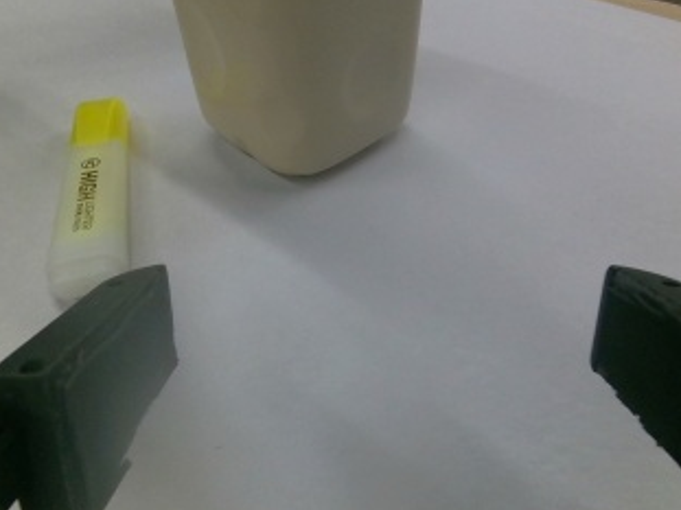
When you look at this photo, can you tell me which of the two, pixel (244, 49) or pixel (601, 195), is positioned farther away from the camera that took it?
pixel (601, 195)

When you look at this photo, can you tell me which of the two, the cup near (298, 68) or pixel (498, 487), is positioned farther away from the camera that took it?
the cup near (298, 68)

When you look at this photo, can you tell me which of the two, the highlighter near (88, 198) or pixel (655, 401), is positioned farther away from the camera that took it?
the highlighter near (88, 198)

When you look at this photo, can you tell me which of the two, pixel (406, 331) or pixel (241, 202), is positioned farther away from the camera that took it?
pixel (241, 202)

